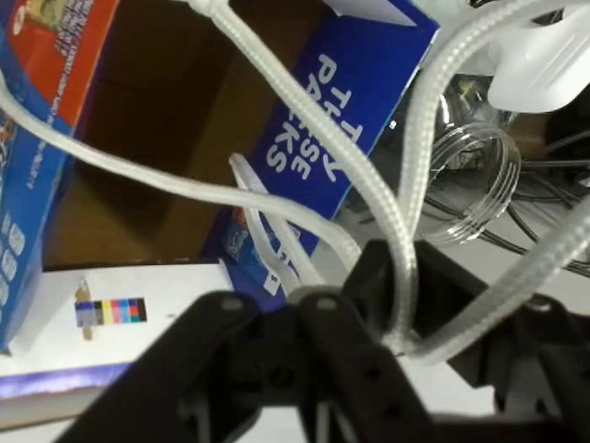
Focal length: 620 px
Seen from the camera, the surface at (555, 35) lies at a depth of 35 cm.
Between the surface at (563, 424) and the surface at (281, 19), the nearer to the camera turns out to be the surface at (563, 424).
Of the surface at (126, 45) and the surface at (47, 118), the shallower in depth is the surface at (47, 118).
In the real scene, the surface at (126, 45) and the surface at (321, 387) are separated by 41 cm, point to point.
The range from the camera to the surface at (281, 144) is 38 cm.
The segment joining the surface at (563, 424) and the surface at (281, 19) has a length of 36 cm.
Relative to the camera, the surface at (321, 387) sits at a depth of 11 cm.
